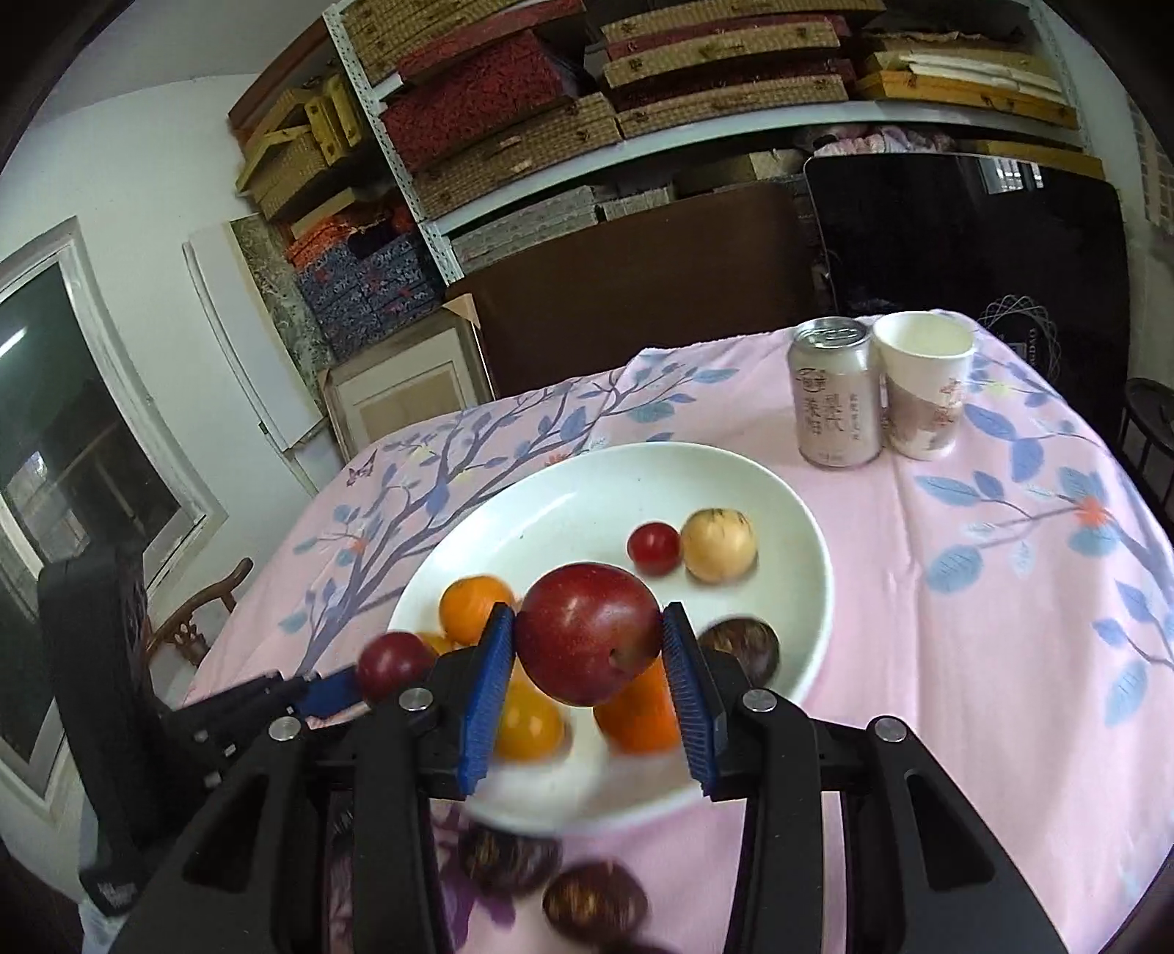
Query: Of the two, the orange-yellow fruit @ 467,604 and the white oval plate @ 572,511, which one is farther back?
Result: the white oval plate
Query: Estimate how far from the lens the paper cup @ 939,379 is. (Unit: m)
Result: 0.200 m
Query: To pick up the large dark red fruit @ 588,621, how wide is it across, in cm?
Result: 4.0 cm
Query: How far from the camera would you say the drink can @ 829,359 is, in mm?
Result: 235 mm
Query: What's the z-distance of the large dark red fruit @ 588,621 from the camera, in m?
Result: 0.113 m
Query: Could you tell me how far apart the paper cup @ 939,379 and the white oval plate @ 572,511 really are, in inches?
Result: 10.4 in
